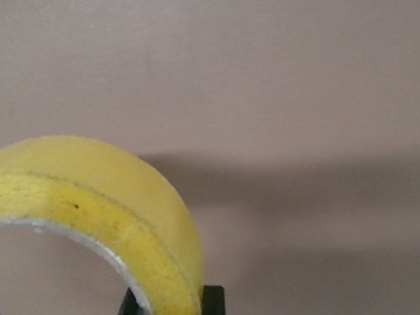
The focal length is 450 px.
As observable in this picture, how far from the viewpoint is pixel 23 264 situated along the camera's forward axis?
29.1 centimetres

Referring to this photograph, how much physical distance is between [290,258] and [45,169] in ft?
0.626

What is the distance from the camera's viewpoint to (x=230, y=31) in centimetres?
25.9

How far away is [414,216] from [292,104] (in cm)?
10.0

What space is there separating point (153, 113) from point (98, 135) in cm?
3.7

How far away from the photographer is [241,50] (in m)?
0.261

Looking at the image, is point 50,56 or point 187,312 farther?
point 50,56

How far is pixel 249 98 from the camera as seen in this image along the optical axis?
265 millimetres

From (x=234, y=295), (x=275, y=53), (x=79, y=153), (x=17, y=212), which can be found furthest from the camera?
(x=234, y=295)

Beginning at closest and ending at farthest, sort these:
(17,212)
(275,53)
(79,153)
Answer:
(17,212) → (79,153) → (275,53)

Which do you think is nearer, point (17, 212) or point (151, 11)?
point (17, 212)

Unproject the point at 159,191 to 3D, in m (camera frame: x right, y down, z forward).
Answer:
(-0.017, 0.011, 0.151)

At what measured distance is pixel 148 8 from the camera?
261 millimetres

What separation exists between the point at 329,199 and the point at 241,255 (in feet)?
0.211

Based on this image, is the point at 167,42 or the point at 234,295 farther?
the point at 234,295

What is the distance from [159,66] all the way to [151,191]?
13.7 cm

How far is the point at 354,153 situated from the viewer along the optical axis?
0.266m

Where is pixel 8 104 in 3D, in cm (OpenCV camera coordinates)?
(-12.4, -3.2, 27.6)

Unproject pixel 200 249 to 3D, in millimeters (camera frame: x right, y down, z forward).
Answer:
(-3, 33, 164)

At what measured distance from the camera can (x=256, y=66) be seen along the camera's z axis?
0.262 m

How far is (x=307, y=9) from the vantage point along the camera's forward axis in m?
0.254

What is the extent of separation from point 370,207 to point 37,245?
209 mm

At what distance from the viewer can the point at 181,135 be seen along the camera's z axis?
0.272 metres
